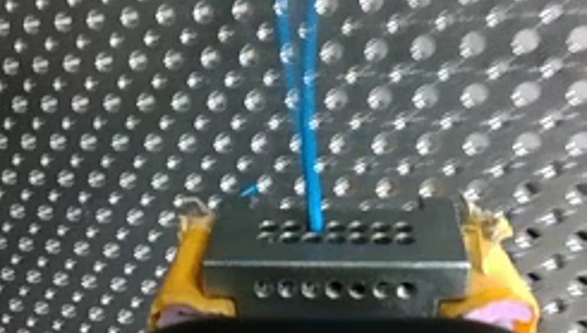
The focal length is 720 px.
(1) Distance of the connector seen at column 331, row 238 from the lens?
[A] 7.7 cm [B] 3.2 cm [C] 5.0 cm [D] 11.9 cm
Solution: [D]
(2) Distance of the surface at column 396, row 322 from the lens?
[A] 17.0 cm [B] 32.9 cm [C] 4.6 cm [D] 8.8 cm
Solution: [D]
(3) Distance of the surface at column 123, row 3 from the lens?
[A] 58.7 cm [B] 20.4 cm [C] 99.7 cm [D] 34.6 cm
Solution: [D]
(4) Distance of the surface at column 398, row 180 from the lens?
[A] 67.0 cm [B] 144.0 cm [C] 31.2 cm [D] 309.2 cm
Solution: [C]
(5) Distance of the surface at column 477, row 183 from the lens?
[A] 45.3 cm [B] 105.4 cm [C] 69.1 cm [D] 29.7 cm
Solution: [D]
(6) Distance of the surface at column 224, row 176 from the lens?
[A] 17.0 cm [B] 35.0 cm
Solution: [B]
